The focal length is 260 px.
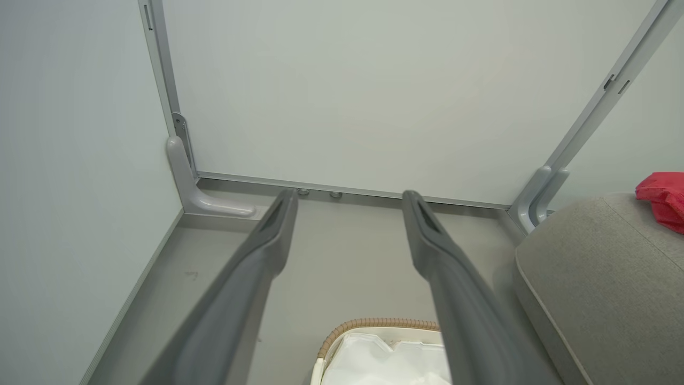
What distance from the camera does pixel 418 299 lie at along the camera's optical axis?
0.59 meters

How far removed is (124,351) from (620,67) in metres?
1.17

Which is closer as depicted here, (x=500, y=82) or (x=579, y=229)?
(x=579, y=229)

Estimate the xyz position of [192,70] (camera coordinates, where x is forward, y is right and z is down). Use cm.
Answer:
(52.1, -30.5, -23.1)

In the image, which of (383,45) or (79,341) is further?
(383,45)

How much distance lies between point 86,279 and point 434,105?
68.3 cm

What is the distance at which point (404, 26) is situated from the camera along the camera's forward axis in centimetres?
49.6

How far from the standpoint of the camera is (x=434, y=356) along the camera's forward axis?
42.4cm

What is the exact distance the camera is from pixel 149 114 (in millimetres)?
413

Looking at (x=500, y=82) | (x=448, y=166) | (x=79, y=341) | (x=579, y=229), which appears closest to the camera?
(x=79, y=341)

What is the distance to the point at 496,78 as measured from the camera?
22.46 inches

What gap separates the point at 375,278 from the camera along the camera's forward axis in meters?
0.62

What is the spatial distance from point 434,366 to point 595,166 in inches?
30.05

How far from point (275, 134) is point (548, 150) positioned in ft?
2.40

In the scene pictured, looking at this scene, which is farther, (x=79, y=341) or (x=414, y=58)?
(x=414, y=58)

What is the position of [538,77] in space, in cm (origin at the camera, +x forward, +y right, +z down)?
(57.2, 44.4, -24.1)

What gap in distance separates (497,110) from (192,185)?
71.9 cm

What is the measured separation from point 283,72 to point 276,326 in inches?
20.00

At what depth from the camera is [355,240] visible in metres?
0.70

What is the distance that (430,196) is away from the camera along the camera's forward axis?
771 mm

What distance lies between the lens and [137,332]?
0.44 m

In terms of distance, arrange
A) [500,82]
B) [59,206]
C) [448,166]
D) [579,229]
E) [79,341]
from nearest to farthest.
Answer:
[59,206] → [79,341] → [579,229] → [500,82] → [448,166]

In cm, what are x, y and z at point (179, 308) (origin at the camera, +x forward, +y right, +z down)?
(48.8, -31.4, 24.1)
